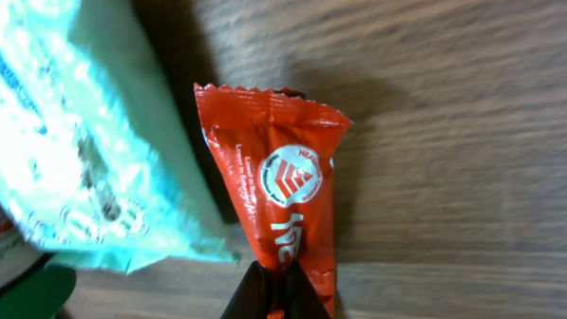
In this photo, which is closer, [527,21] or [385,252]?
[527,21]

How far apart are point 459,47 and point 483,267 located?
56 mm

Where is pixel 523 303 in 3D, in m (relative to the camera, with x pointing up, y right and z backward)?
(-0.037, 0.062, -0.080)

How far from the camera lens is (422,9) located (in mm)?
64

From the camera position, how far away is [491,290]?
82 millimetres

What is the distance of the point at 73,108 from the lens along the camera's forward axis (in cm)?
7.3

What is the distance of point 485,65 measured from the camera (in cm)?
6.4

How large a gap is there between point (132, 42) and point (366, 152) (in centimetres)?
6.4

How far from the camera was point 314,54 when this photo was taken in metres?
0.074

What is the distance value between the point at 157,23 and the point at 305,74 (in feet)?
0.147

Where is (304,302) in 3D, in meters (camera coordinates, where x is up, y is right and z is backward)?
(-0.031, 0.004, -0.066)

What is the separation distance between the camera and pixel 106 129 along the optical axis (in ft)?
0.238

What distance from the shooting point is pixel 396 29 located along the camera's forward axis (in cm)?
6.7

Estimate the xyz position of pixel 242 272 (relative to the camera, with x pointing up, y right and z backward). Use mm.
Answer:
(-41, -15, -112)

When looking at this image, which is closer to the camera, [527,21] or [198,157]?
[527,21]

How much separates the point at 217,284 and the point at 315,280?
4.8cm

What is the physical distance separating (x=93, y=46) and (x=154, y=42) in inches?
0.89

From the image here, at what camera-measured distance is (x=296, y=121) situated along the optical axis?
2.57 inches

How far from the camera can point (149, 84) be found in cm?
7.7

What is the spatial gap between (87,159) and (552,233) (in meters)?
0.114
